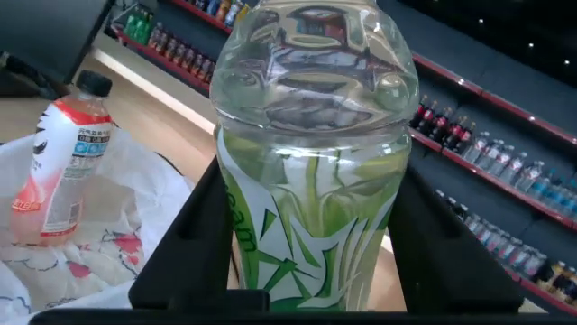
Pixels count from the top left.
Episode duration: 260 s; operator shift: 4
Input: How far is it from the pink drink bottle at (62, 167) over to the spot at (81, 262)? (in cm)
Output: 12.6 centimeters
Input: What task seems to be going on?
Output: A gripper seems to be grasping or handling a clear bottle with a green and white label.
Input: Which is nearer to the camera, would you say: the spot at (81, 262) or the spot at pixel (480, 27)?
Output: the spot at (81, 262)
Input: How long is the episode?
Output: 260 s
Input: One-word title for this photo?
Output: Bottles
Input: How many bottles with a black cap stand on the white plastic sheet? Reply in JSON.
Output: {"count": 1}
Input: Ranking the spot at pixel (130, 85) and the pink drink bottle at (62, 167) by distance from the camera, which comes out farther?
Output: the spot at pixel (130, 85)
